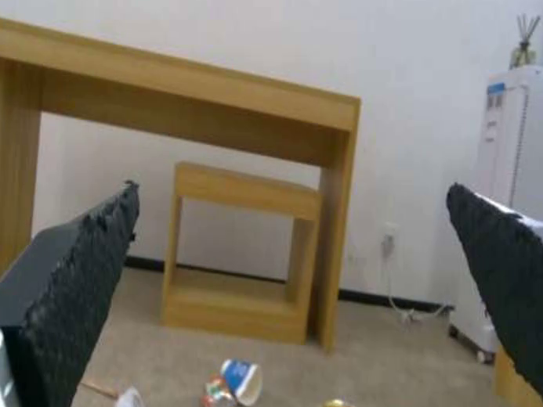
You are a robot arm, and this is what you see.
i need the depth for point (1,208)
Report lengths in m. 1.4 m
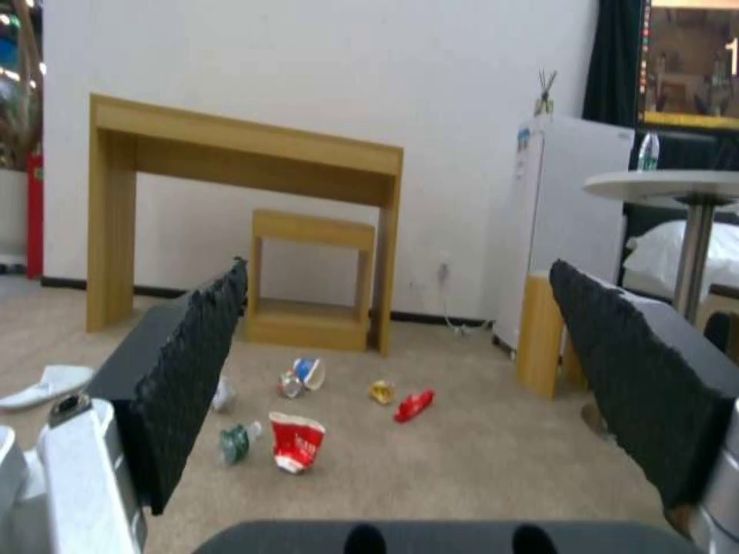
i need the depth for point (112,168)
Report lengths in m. 1.6 m
